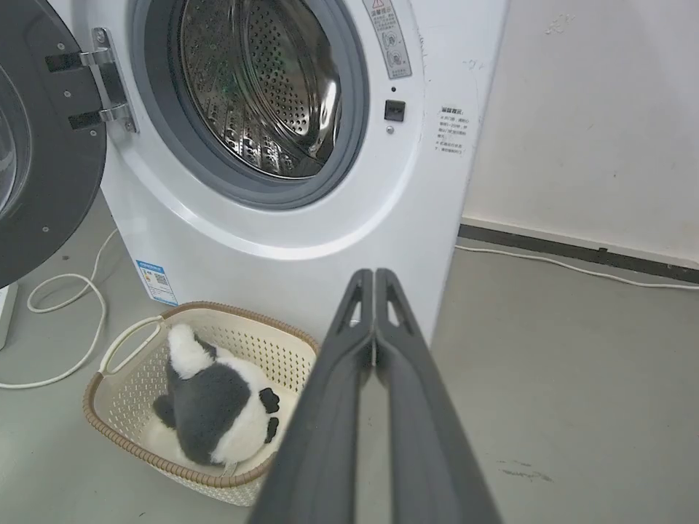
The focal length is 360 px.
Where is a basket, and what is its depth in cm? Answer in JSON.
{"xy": [262, 340], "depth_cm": 60.4}
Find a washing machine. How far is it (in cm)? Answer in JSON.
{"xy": [123, 89], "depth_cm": 50.0}
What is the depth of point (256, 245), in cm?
58.5
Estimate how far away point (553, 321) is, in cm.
81.0
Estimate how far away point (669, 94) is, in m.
0.712
